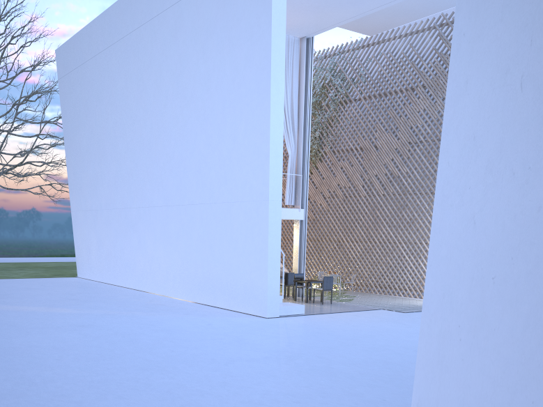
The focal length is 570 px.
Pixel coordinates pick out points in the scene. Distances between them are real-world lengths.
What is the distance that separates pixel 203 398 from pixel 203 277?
5237mm

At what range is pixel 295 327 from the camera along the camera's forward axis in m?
6.72

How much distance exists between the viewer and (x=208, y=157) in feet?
28.6

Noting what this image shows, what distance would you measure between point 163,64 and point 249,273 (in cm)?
355

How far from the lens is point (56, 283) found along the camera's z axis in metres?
12.0

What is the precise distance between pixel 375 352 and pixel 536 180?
10.1 ft

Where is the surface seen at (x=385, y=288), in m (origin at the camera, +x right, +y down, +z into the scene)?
(2.10, 1.45, 10.95)

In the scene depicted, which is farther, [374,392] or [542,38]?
[374,392]

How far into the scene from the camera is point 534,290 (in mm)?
2435

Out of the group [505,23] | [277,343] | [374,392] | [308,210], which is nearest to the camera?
[505,23]

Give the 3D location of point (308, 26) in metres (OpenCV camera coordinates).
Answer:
(0.52, -2.27, 9.82)

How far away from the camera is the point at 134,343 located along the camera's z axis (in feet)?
18.2

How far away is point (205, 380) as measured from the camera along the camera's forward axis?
13.5 feet

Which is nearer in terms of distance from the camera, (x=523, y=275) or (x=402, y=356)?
(x=523, y=275)

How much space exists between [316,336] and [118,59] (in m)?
6.78

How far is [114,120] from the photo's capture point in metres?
11.4

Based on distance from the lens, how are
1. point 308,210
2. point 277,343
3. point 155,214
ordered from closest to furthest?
1. point 277,343
2. point 155,214
3. point 308,210

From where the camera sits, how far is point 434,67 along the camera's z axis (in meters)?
10.6

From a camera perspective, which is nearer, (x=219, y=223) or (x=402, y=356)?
(x=402, y=356)

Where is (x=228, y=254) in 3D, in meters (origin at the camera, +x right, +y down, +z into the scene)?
(-0.58, 0.64, 8.24)

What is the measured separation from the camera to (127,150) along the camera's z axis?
433 inches

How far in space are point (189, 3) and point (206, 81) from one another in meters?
1.00

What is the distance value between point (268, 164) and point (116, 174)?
4753 mm
